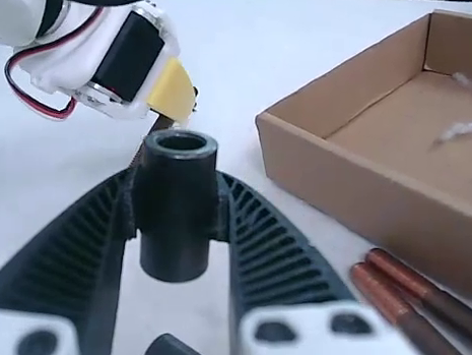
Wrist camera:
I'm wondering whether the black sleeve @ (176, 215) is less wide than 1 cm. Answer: No
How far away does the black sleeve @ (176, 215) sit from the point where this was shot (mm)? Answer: 115
